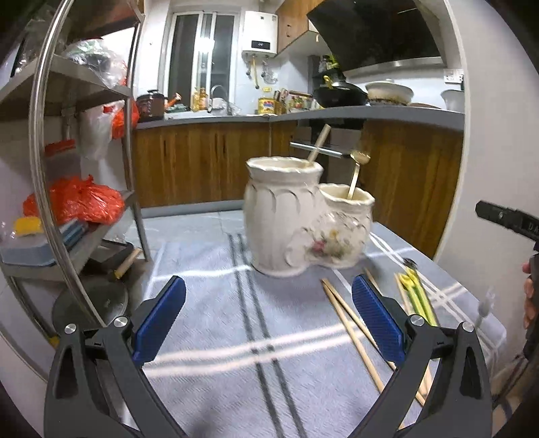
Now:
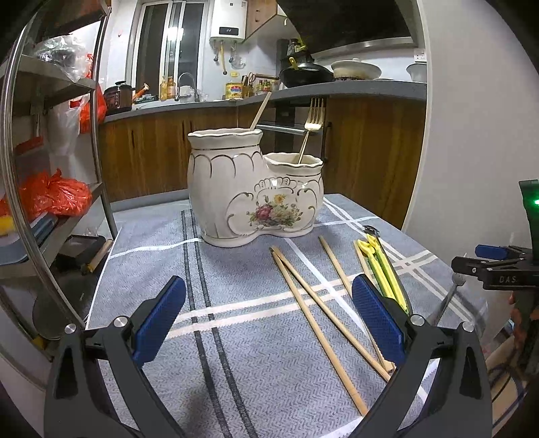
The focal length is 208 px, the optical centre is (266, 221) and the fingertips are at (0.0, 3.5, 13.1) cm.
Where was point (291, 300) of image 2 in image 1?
[344, 333]
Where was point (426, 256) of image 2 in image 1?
[458, 288]
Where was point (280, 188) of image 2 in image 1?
[336, 223]
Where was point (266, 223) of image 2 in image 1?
[317, 256]
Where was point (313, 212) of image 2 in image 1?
[362, 246]
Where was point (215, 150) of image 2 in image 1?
[278, 184]
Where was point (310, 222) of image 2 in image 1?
[357, 255]
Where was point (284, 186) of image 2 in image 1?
[339, 222]
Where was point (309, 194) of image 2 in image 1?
[361, 230]
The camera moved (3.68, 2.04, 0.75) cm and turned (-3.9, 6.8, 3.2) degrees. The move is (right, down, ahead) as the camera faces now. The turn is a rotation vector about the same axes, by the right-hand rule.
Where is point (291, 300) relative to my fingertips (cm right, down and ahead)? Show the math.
Match in image 1: (344, 333)
Lens distortion: too large to triangulate
Depth ≈ 17.7 cm
Right of the camera ≈ 2.3 cm
Down from the camera ≈ 7.2 cm
From the fingertips = (right, down, depth) - fingertips = (2.3, 7.2, 17.7) - (0.0, 3.5, 13.1) = (2.3, 3.7, 4.6) cm
If I closed now, would that point be between the fingertips? no
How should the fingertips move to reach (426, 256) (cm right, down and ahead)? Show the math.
Match in image 1: (458, 288)
Lens distortion: too large to triangulate
Depth ≈ 23.0 cm
Right of the camera ≈ 23.0 cm
Down from the camera ≈ 5.0 cm
From the fingertips = (right, down, depth) - fingertips = (23.0, 5.0, 23.0) - (0.0, 3.5, 13.1) = (23.0, 1.5, 9.9) cm
If I closed now, would that point be between the fingertips? no
